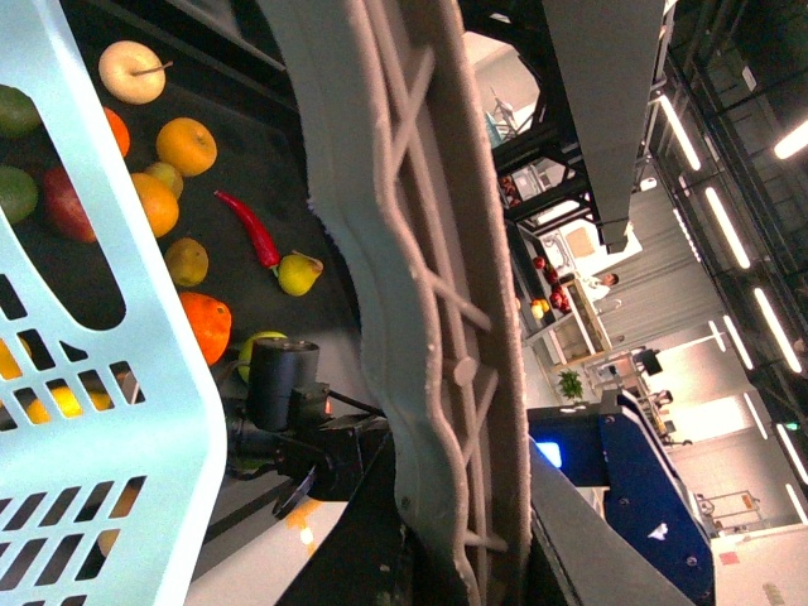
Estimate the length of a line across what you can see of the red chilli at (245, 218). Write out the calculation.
True size: about 14.3 cm
Endpoints: (228, 193), (276, 265)
Size in pixels = sqrt((276 - 228)^2 + (265 - 193)^2) = 87 px
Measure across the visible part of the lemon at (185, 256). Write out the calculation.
True size: about 6.1 cm
Endpoints: (179, 241), (196, 284)
Size in pixels = sqrt((196 - 179)^2 + (284 - 241)^2) = 46 px
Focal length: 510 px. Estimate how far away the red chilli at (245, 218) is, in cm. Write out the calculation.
Distance from the camera = focal length * true size / size in pixels = 510 * 14.3 / 87 = 83.8 cm
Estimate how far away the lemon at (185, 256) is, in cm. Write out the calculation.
Distance from the camera = focal length * true size / size in pixels = 510 * 6.1 / 46 = 67.6 cm
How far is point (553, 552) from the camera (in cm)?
6.2
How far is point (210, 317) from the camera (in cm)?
58.3
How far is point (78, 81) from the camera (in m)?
0.197
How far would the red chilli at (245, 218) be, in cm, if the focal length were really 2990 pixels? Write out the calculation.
Distance from the camera = focal length * true size / size in pixels = 2990 * 14.3 / 87 = 491.5 cm
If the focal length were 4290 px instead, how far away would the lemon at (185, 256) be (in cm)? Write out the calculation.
Distance from the camera = focal length * true size / size in pixels = 4290 * 6.1 / 46 = 568.9 cm
